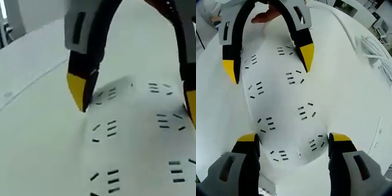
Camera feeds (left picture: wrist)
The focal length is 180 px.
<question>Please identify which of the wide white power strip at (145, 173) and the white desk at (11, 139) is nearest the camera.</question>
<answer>It's the wide white power strip.</answer>
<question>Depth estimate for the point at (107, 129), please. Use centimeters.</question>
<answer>Close to 14.2 centimeters.</answer>
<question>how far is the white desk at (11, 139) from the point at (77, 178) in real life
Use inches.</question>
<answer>Around 4.7 inches, point to point.</answer>
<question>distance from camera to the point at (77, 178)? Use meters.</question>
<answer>Depth: 0.145 meters.</answer>
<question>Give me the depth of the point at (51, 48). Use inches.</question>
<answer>18.5 inches from the camera.</answer>
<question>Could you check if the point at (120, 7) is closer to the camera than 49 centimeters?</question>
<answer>No</answer>
